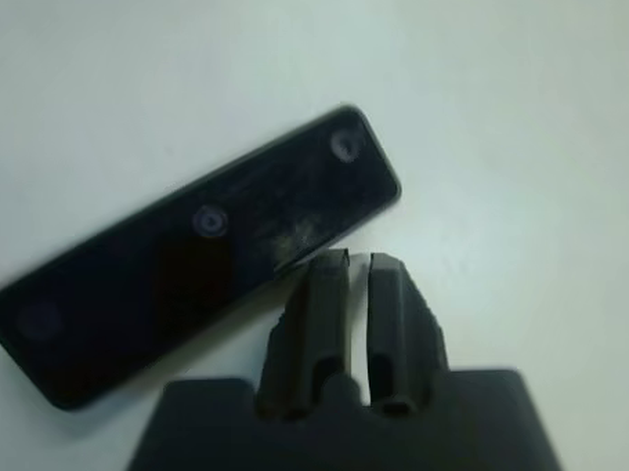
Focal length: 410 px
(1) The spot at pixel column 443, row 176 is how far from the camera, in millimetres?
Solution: around 116 mm
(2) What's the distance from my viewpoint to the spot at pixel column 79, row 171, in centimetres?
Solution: around 9.5 cm
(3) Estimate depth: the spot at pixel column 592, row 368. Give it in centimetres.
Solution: around 12.5 cm
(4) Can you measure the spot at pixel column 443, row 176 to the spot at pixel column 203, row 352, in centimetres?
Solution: around 7.9 cm
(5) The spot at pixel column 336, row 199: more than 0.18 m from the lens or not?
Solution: no
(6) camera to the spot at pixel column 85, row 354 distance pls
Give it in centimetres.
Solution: around 9.1 cm
